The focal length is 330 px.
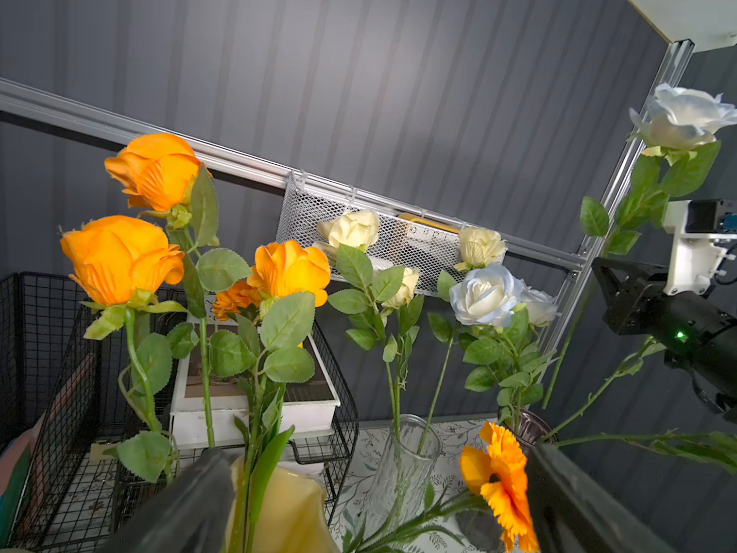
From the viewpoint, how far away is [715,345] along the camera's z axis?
0.28m

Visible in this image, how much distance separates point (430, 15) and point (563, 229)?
514mm

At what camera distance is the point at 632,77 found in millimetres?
668

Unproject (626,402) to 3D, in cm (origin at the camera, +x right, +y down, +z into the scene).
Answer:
(58.0, 26.5, 71.9)

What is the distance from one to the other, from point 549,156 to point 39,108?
31.83 inches

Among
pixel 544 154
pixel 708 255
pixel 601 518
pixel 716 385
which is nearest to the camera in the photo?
pixel 601 518

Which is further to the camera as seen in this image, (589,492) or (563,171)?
(563,171)

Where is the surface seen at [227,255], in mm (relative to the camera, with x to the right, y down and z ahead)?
(-112, -15, 262)

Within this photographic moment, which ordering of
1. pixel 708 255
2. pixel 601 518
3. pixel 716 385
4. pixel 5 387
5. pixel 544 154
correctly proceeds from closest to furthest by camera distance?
pixel 601 518 < pixel 716 385 < pixel 708 255 < pixel 5 387 < pixel 544 154

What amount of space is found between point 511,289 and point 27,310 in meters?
0.65

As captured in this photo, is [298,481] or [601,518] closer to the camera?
[601,518]

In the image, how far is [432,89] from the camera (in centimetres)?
54.5

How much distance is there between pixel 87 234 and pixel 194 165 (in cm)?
9.9

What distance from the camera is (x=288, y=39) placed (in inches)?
18.30

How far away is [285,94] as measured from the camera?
48.8 centimetres

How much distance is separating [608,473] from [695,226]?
679 millimetres

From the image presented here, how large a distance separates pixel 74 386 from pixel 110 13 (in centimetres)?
43.4

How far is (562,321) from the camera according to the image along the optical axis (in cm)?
85.7

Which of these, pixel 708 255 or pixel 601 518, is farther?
pixel 708 255

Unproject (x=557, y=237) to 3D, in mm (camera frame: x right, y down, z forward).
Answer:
(441, -85, 751)

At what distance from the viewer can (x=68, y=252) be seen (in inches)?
8.69

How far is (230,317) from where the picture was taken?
1.112 feet

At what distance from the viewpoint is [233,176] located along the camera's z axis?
0.49 m
